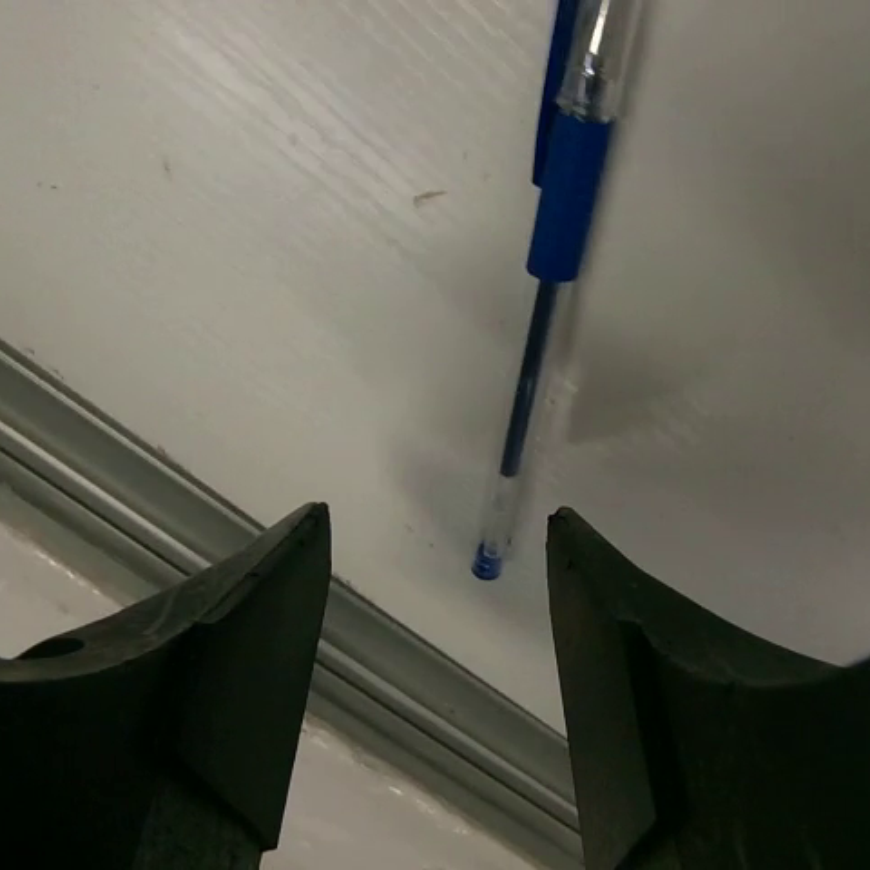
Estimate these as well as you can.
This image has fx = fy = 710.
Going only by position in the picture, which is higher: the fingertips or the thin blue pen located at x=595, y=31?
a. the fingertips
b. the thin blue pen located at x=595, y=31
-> b
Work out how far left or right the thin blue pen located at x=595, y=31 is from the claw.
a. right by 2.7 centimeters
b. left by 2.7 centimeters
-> a
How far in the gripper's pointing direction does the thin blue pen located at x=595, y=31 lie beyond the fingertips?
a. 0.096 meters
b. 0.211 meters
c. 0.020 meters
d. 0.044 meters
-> d
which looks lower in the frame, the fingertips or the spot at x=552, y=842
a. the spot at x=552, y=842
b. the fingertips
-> a
